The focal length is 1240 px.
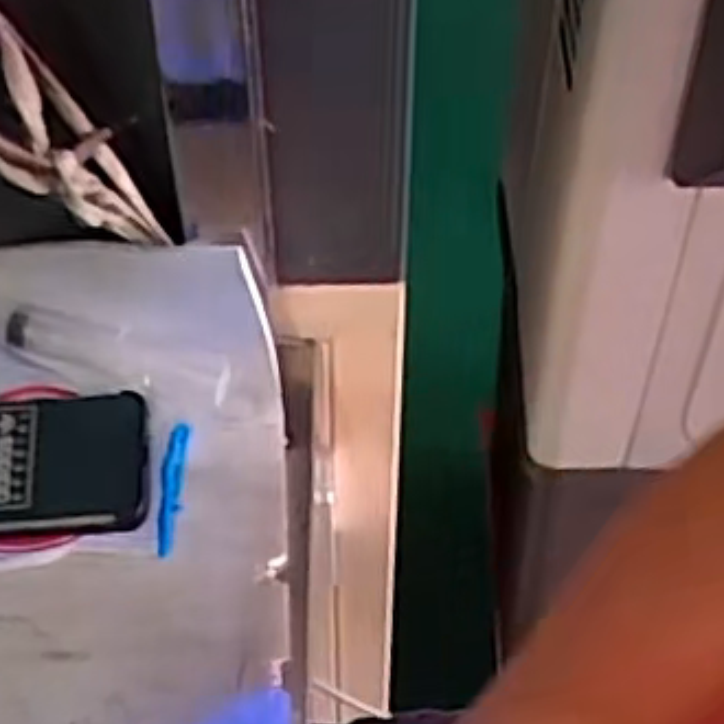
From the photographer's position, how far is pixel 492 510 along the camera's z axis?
1337 mm

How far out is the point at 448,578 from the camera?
62.33 inches

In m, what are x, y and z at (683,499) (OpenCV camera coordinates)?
(0.117, 0.050, 0.451)

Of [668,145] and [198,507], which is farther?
[668,145]

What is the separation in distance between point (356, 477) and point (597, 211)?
22.4 centimetres

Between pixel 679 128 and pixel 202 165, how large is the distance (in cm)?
30.4

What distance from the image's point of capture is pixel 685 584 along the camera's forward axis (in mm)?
420

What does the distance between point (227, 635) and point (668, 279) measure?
0.404 metres

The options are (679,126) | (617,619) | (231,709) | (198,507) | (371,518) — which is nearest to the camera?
(617,619)

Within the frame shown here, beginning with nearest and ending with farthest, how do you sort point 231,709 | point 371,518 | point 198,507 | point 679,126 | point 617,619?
1. point 617,619
2. point 231,709
3. point 198,507
4. point 679,126
5. point 371,518

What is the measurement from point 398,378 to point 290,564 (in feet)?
0.618

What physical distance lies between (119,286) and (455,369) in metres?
1.290

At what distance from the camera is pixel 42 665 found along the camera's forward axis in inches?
21.37

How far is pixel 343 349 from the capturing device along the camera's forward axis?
2.346ft

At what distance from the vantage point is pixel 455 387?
6.169ft

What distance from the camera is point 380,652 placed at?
2.964 feet

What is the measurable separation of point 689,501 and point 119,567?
0.885ft

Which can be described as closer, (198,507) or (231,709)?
(231,709)

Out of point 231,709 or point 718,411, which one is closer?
point 231,709

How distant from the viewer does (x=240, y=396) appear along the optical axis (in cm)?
63.1

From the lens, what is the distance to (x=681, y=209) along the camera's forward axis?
766 mm

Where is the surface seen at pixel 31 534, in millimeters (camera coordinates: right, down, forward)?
(-155, 81, 581)

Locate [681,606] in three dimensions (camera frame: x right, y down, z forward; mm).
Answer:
(109, 83, 416)
